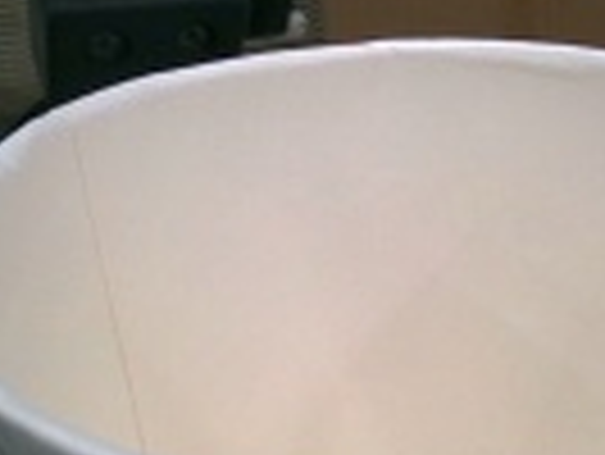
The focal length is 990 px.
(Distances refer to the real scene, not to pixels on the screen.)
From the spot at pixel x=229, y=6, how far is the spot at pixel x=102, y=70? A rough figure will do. About 1in.
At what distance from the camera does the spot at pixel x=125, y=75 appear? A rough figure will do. Roughly 8in.
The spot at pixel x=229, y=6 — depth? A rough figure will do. Estimated at 8in.
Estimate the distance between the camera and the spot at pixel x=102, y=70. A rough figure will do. 8in or so.
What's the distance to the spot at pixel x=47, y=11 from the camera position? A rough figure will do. 8in.
